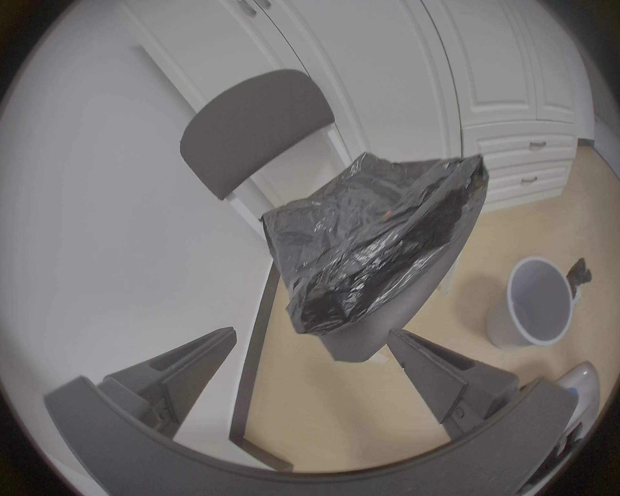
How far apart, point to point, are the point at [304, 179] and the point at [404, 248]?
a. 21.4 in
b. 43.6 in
a.

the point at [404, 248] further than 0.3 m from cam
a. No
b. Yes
a.

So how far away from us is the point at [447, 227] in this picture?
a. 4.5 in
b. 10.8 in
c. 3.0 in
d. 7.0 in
d.

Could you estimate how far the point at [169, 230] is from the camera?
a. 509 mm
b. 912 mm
a.

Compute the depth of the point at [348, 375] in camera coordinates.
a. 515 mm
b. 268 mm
a.

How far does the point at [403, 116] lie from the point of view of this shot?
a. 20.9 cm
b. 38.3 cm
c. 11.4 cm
b.

